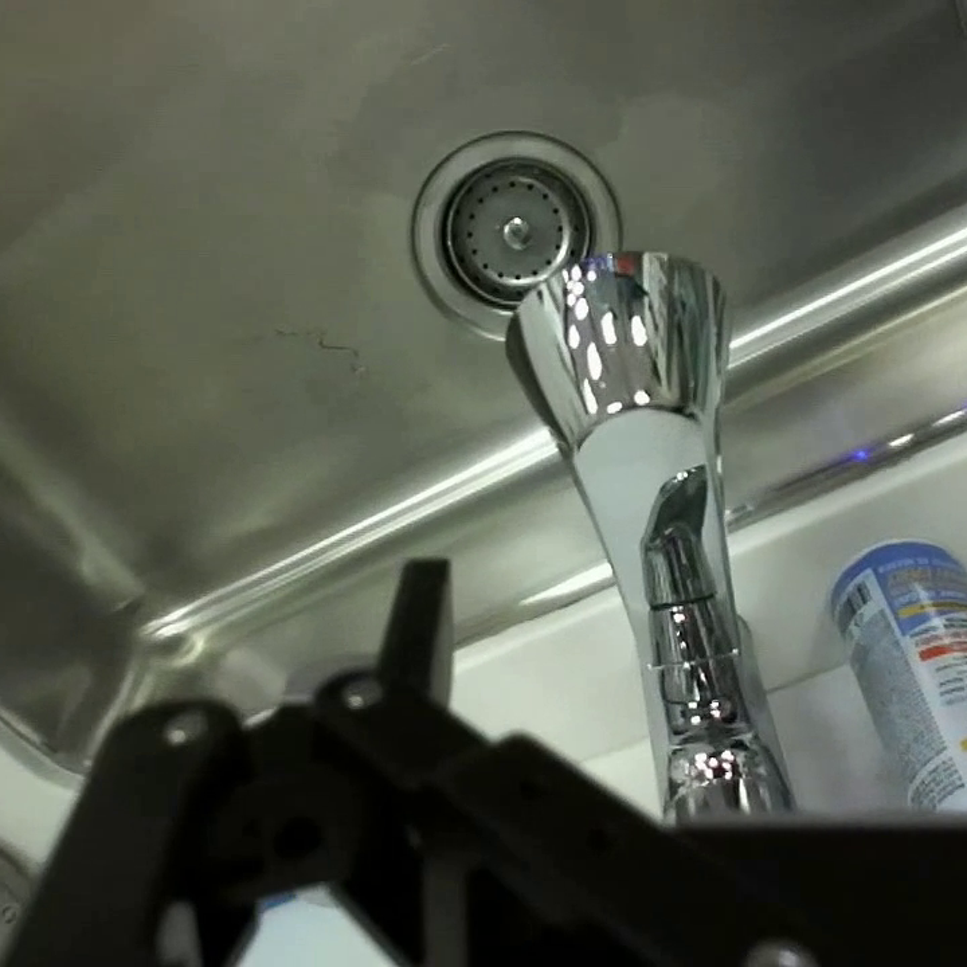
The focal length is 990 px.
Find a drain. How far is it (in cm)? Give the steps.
Location: (517, 206)
Endpoints: (426, 284), (585, 161)
Apparent span = sqrt((585 - 426)^2 + (284 - 161)^2) = 201 px
Real span ≈ 11.1 cm
Depth = focal length * real span / apparent span = 990 * 11.1 / 201 = 54.7 cm
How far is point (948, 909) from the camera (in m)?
0.09
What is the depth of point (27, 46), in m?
0.48
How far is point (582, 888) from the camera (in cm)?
7.9
